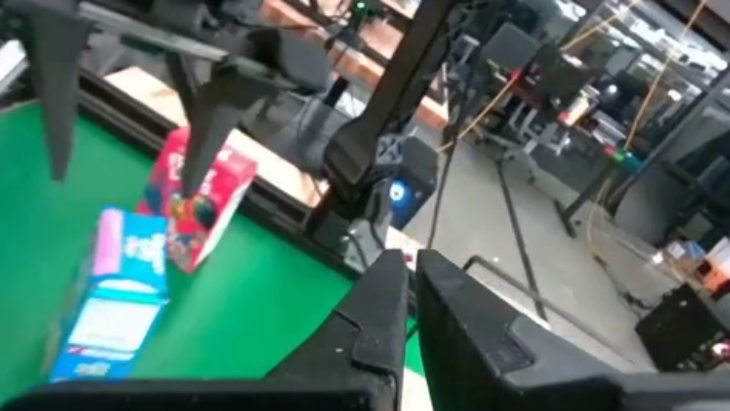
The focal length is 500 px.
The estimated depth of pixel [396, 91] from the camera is 51.1 centimetres.
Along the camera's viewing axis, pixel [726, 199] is 431.5 centimetres out.
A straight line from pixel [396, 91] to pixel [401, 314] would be 45.7 centimetres long.
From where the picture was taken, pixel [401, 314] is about 7.5 centimetres away.
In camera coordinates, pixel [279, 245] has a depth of 59.2 centimetres.
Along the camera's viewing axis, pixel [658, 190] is 443.7 centimetres out.
